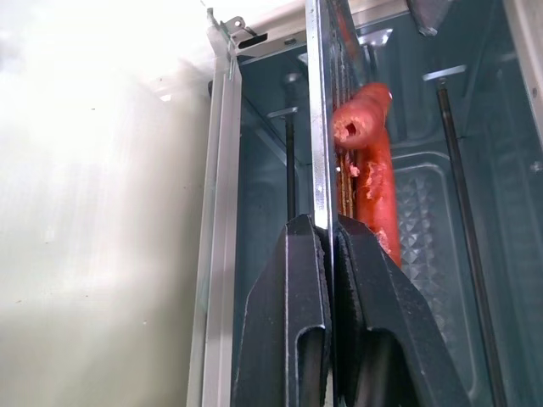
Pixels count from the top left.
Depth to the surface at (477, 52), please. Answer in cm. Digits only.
19.5

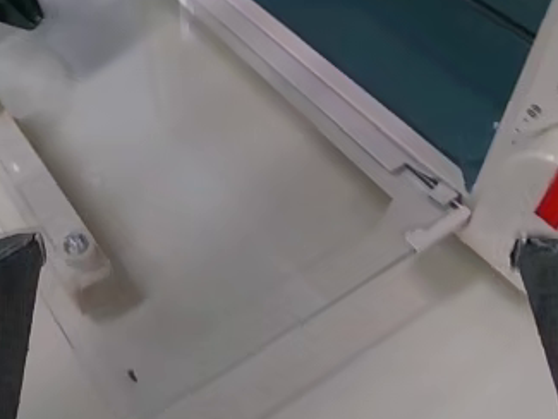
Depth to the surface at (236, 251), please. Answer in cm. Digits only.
29.3

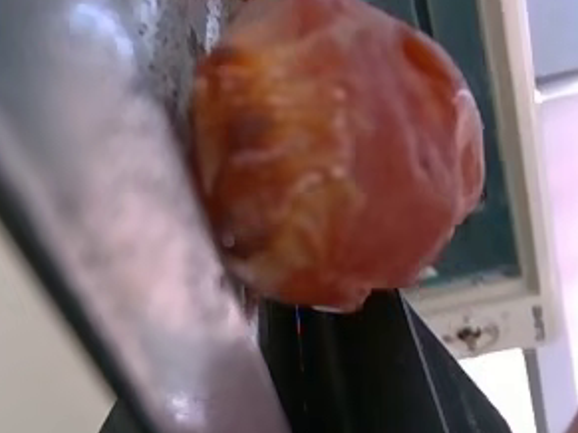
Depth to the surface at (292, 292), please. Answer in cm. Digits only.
6.4

